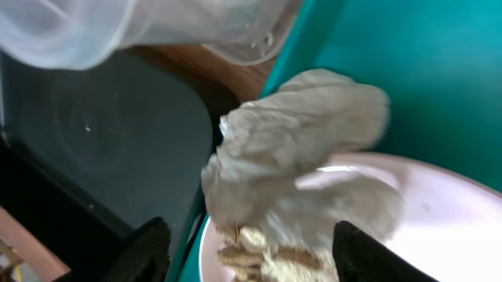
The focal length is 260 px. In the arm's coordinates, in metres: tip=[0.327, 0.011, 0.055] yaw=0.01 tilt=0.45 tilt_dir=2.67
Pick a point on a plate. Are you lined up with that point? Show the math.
Plate: at (447, 239)
Where the gripper would land: (290, 178)
Gap right in the image ≈ 0.074 m
Gap up in the image ≈ -0.012 m
Image right, in the arm's axes = (cos(yaw), sin(yaw)) = (cos(0.01), sin(0.01)) = (1.000, 0.010)
Image up, in the arm's axes = (-sin(yaw), cos(yaw)) = (-0.010, 1.000)
Move = gap right × image right + gap up × image up = 0.074 × (1.000, 0.010) + (-0.012) × (-0.010, 1.000) = (0.074, -0.011) m
Target = tip + move = (0.327, 0.011) + (0.074, -0.011) = (0.401, 0.000) m
Length of the move = √(0.074² + (-0.011)²) = 0.075 m
Lined up (within 0.02 m)? 0.075 ≥ 0.02, so no
